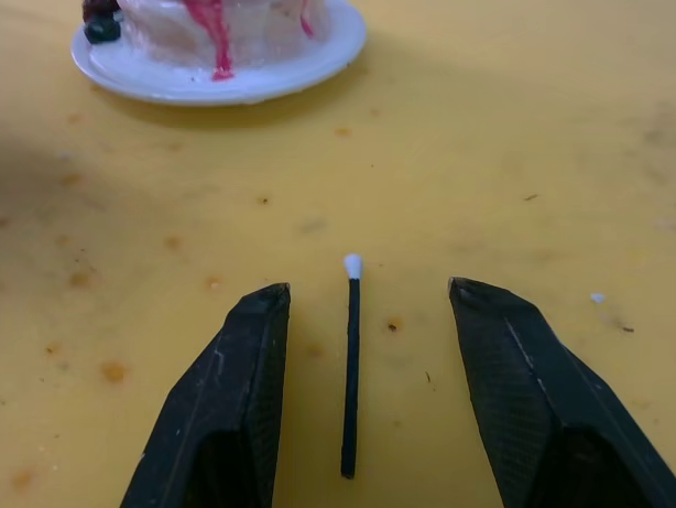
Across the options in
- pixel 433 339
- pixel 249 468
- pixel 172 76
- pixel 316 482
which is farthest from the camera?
pixel 172 76

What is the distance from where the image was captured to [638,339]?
10.6 cm

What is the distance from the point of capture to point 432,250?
0.122m

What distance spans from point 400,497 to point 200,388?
4.5 centimetres

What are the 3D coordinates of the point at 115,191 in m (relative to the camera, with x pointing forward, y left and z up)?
(0.134, 0.071, 0.020)

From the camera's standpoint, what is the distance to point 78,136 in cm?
15.3

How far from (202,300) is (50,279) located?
42 mm

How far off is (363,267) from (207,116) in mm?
92

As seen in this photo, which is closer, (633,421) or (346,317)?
(633,421)

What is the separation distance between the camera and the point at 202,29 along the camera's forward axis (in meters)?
0.145

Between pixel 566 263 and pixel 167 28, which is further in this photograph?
pixel 167 28

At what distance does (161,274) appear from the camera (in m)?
0.115

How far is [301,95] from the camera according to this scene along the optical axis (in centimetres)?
17.4

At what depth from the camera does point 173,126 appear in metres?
0.158

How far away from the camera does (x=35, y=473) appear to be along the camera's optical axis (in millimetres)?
84

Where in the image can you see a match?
(350, 368)

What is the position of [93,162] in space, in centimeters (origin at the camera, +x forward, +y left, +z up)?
(14.3, 8.3, 3.1)

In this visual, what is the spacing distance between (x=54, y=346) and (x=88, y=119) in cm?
9.8
